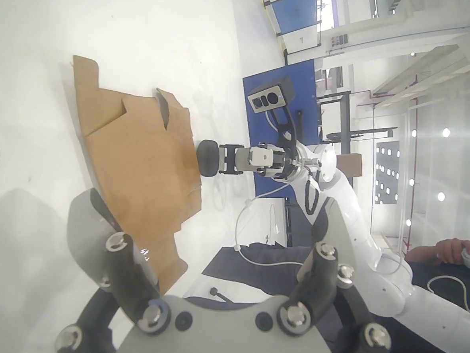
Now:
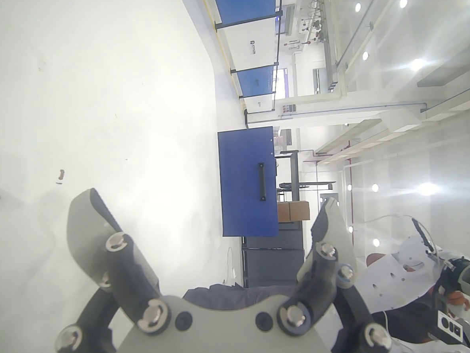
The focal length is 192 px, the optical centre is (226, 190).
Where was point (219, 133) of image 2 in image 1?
[244, 79]
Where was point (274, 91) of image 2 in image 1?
[319, 20]
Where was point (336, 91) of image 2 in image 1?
[399, 12]
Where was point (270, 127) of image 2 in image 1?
[310, 63]
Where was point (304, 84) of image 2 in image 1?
[358, 6]
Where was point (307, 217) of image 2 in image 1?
[359, 173]
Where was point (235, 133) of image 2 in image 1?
[264, 76]
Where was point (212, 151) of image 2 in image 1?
[236, 102]
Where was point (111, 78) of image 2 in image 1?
[58, 13]
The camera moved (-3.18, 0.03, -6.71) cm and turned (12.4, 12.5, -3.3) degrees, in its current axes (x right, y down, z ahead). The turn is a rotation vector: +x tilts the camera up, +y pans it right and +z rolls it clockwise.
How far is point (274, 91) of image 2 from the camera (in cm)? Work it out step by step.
Match in image 1: (319, 20)
Lens distortion: too large to triangulate
Estimated depth ~ 504.2 cm
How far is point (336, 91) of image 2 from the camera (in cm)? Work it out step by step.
Match in image 1: (399, 12)
Lens distortion: too large to triangulate
Estimated depth ~ 536.9 cm
